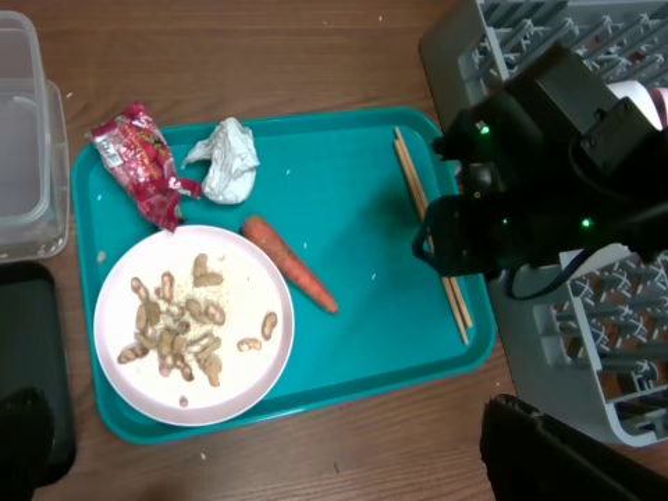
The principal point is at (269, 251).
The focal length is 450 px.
Q: If the camera's axes are x right, y down, z forward, what are the coordinates of the carrot relative to the camera, in centimetres?
A: [-1.0, -2.0, 44.9]
